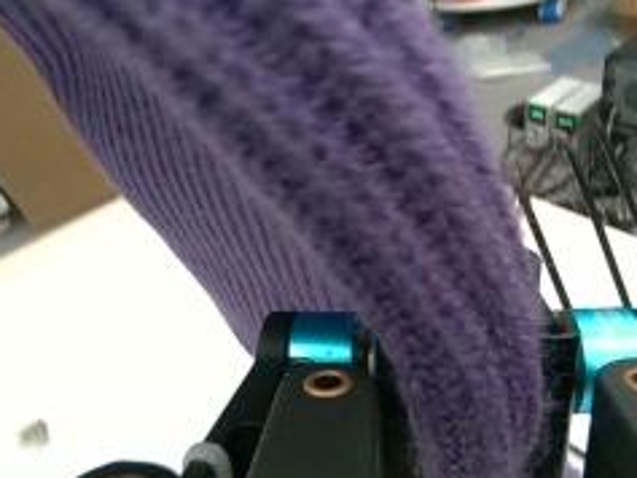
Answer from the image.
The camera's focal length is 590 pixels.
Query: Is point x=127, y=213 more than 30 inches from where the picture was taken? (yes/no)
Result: No
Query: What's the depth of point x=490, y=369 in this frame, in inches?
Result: 3.0
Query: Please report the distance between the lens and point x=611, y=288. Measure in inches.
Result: 15.1
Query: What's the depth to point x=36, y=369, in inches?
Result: 17.2
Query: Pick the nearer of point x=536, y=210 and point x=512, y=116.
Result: point x=536, y=210
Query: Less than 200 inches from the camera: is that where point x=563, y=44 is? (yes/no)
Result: Yes
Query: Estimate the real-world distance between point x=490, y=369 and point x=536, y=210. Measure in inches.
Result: 17.3
